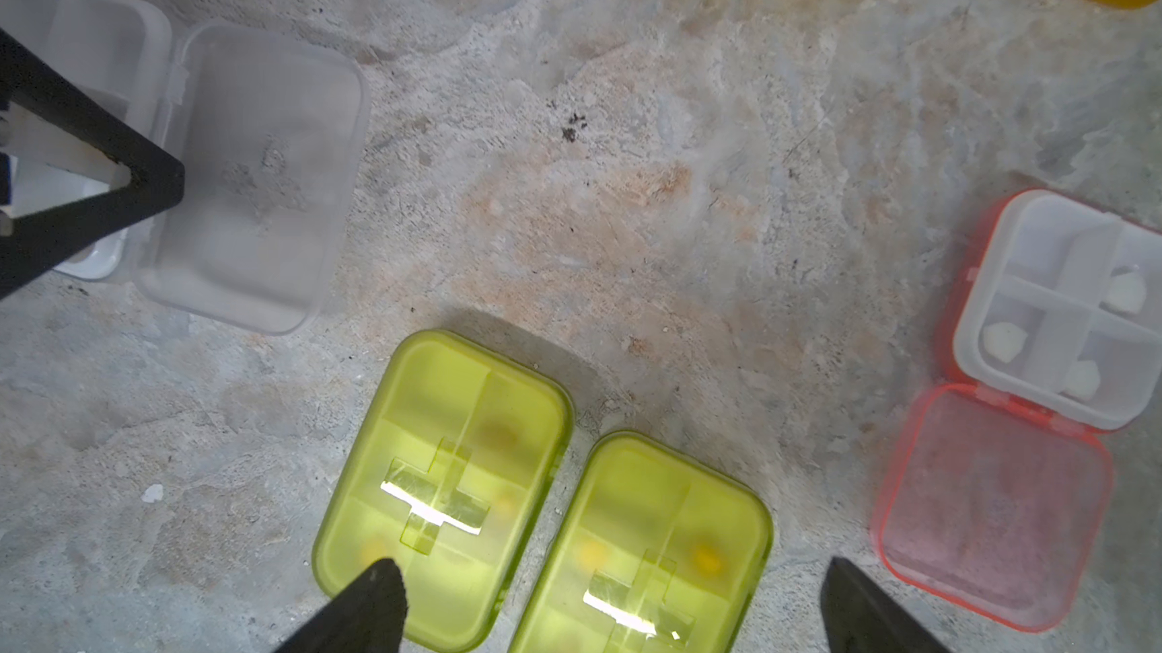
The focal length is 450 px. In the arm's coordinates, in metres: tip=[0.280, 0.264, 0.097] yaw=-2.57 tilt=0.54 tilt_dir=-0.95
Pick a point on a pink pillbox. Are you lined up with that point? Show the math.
Pink pillbox: pixel (1076, 304)
Going straight down, the gripper lands at: (613, 487)
Offset right in the picture: about 0.164 m
Offset up in the picture: about 0.061 m
Picture right, in the arm's axes = (cos(yaw), sin(yaw)) = (cos(-2.57), sin(-2.57)) = (-0.841, -0.541)
Picture up, in the arm's axes = (-sin(yaw), cos(yaw)) = (0.541, -0.841)
Move = offset right * picture right + offset up * picture up = 0.164 * (-0.841, -0.541) + 0.061 * (0.541, -0.841) = (-0.105, -0.140) m
New position = tip + move = (0.280, 0.264) + (-0.105, -0.140) = (0.175, 0.124) m
Length of the move = sqrt((-0.105)^2 + (-0.140)^2) = 0.175 m
Lined up (within 0.02 m)? 0.175 >= 0.02, so no
